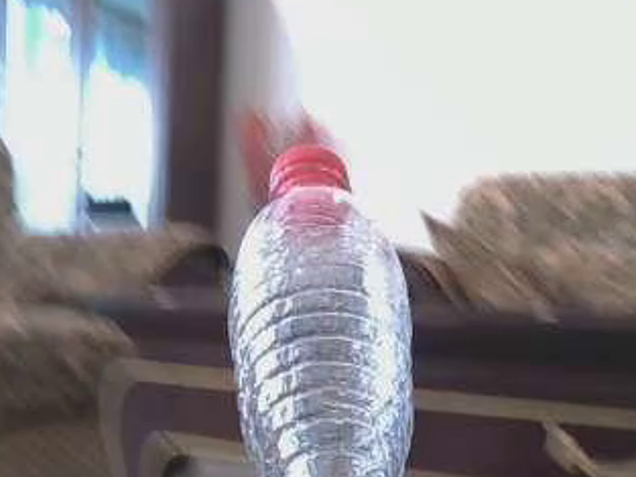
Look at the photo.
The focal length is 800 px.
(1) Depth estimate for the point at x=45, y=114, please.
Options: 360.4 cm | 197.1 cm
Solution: 360.4 cm
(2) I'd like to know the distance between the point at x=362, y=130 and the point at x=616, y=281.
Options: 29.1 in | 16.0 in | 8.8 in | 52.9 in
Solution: 52.9 in
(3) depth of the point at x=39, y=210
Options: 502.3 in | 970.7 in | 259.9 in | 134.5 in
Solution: 134.5 in
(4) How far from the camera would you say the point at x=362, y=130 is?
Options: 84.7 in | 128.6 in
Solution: 128.6 in
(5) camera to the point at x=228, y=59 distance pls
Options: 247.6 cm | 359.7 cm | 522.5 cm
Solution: 359.7 cm
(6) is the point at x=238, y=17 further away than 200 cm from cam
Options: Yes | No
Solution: Yes
